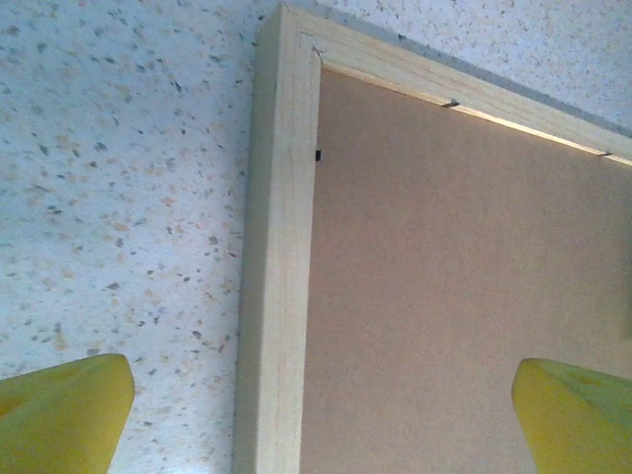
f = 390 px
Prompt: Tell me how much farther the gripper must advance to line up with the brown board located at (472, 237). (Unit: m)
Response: 0.136 m

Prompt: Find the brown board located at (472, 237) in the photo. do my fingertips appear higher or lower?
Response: lower

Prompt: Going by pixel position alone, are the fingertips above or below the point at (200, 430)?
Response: above

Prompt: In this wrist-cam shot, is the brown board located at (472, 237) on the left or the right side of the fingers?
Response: right

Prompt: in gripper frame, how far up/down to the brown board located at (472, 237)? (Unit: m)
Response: down: 0.031 m

